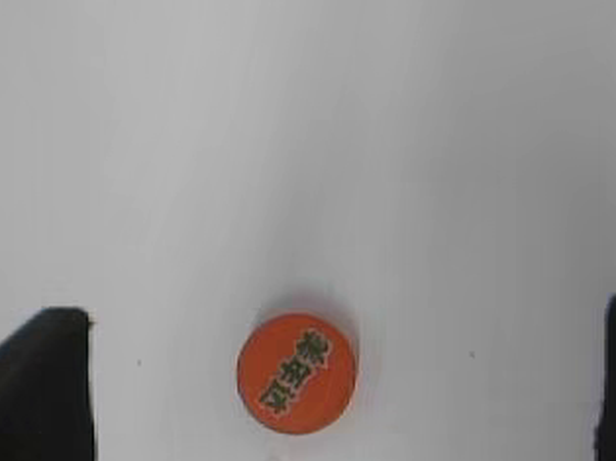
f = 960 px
Operator: Could a parallel gripper set to 10 mm close around the orange cap at (x=297, y=365)?
Options: Yes | No
Robot: No
